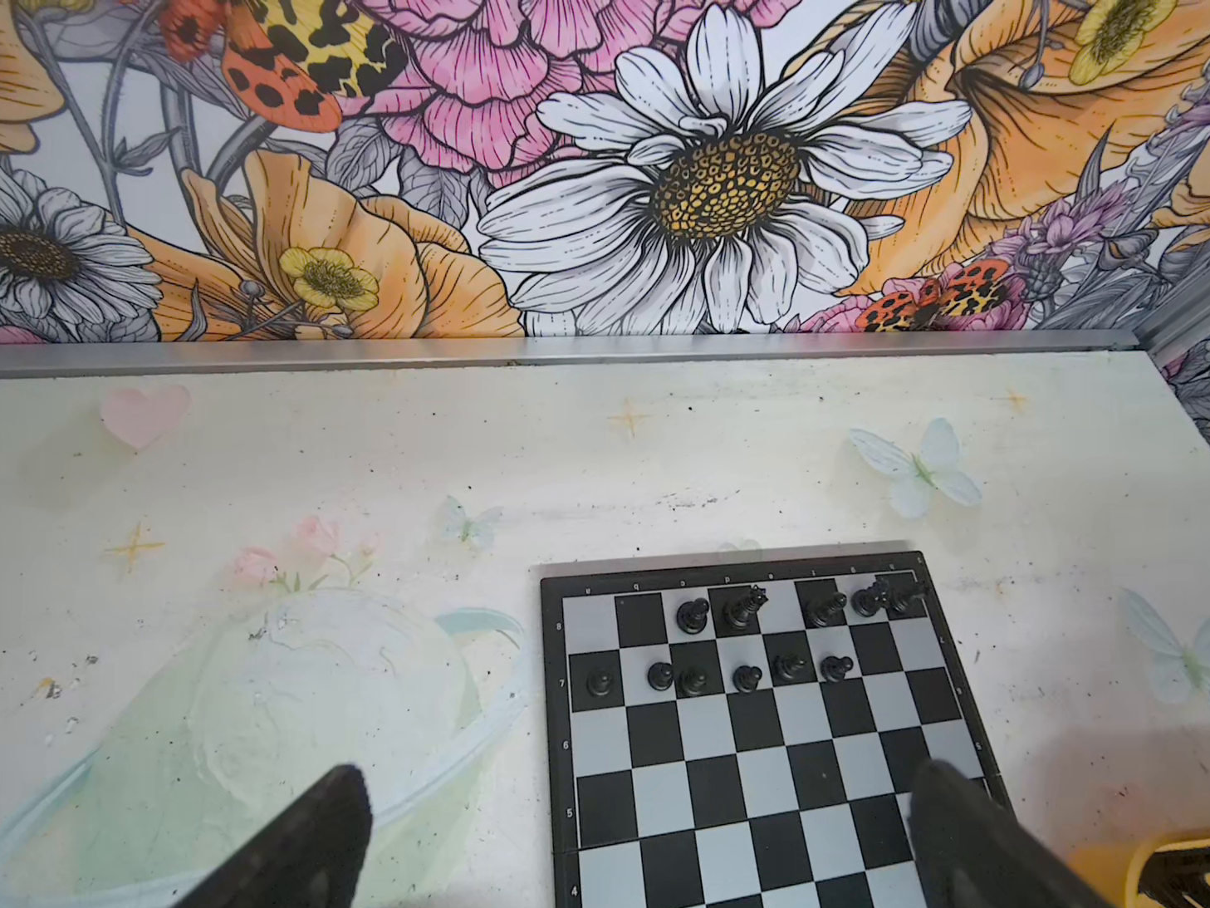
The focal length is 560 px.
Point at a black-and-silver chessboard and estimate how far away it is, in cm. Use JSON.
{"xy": [732, 860], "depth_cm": 30.9}
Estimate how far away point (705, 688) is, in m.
0.348
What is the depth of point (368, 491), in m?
0.385
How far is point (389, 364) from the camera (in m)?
0.437
